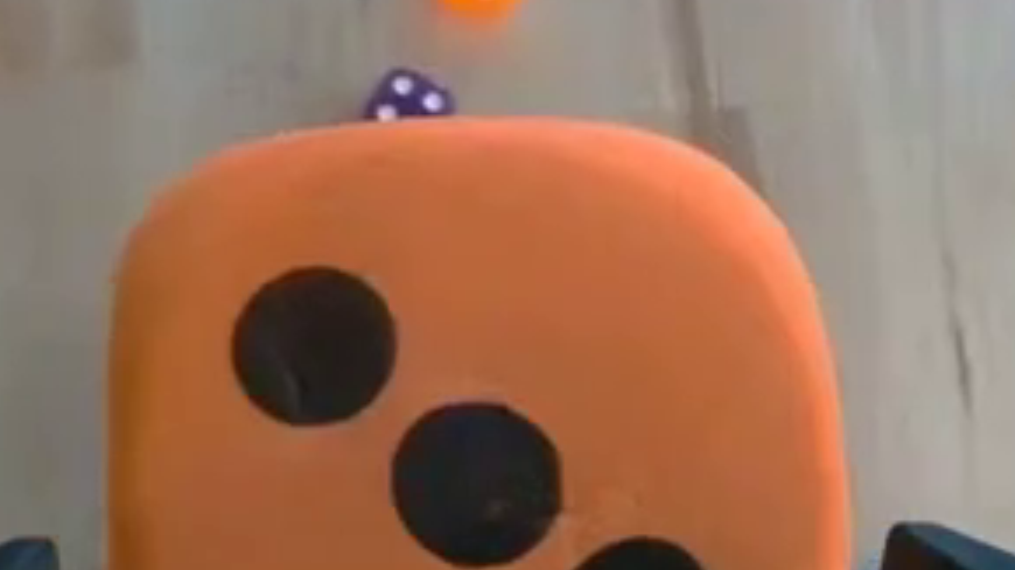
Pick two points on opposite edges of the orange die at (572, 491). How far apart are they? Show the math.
Actual size ≈ 7.5 cm
Opposite edges: (110, 491), (845, 491)
Size in the image = 845 - 110 = 735 px
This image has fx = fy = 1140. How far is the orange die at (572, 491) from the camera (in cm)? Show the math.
Distance from the camera = focal length · actual size / size in the image = 1140 · 7.5 / 735 = 11.6 cm
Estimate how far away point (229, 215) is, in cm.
11.7
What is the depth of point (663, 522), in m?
0.116
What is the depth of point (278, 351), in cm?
11.6
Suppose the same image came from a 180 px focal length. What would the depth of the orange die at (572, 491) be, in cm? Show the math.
Distance from the camera = focal length · actual size / size in the image = 180 · 7.5 / 735 = 1.8 cm
